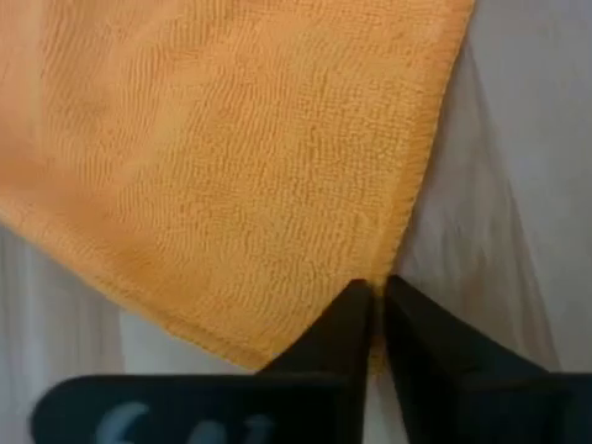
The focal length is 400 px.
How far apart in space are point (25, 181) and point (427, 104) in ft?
0.449

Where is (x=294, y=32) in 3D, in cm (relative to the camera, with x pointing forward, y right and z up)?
(11.4, 0.0, 5.4)

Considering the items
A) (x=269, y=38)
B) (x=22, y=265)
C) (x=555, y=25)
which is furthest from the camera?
(x=22, y=265)

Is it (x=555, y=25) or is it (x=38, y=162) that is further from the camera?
(x=38, y=162)

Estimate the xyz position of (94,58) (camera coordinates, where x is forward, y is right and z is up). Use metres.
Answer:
(0.142, -0.068, 0.055)

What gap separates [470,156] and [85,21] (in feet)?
0.440

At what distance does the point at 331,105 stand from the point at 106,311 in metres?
0.100

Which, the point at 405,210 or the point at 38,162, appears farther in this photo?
the point at 38,162

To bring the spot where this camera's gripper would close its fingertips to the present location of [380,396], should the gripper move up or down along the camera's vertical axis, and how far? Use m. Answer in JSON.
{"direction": "down", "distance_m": 0.025}

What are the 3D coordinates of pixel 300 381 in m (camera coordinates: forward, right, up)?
(0.035, 0.000, -0.014)

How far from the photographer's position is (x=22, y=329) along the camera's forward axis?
0.508 feet

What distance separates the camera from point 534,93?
0.292 ft

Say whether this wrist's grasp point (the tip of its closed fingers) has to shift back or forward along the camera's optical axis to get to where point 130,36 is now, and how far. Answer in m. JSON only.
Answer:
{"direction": "forward", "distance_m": 0.029}

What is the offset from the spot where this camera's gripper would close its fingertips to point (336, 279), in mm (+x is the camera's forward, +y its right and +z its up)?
(-2, -10, 5)

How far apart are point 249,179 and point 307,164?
18 millimetres

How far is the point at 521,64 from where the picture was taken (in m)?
0.091

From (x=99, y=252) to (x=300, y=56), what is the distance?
0.289ft

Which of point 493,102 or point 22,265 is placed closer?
point 493,102

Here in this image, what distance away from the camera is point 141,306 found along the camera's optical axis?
128 mm

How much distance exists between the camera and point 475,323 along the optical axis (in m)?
0.092

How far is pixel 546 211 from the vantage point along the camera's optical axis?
3.41 inches

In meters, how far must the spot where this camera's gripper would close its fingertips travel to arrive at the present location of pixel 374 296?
0.011

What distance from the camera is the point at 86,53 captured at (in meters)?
0.143

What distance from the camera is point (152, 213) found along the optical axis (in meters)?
0.131

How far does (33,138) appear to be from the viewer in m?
0.150

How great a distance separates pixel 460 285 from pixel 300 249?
0.140 ft

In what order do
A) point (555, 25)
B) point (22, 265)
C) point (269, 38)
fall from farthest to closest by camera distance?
point (22, 265) > point (269, 38) > point (555, 25)
